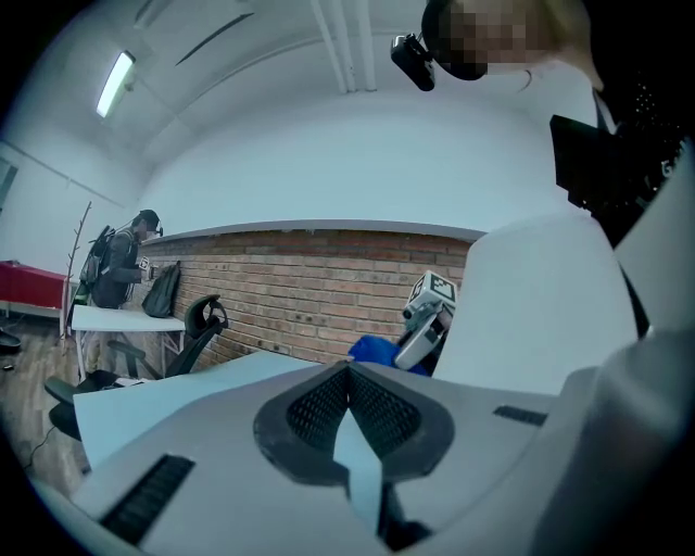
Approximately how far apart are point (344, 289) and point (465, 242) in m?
0.693

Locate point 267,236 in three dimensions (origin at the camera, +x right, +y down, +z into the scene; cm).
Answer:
(-49.1, -27.2, 95.6)

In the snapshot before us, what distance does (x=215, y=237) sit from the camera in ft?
3.453

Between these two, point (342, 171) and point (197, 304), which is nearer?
point (197, 304)

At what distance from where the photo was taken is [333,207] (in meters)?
0.752

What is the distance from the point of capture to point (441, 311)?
240 mm

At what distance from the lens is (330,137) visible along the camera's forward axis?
0.859 metres

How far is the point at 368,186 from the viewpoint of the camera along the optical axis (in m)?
0.745

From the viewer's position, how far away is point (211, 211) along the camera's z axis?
0.932m

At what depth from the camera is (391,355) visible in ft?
0.694

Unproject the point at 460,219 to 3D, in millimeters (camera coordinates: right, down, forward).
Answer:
(532, -276, 643)

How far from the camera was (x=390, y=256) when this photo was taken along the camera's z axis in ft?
2.648

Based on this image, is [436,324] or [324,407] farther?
[436,324]

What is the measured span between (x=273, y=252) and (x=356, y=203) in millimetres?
560

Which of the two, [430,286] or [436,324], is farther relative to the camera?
[430,286]

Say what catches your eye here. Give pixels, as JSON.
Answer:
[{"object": "distant standing person", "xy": [128, 255]}]

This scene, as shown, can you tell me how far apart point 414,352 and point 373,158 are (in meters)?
0.960

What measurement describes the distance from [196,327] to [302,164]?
39.04 inches
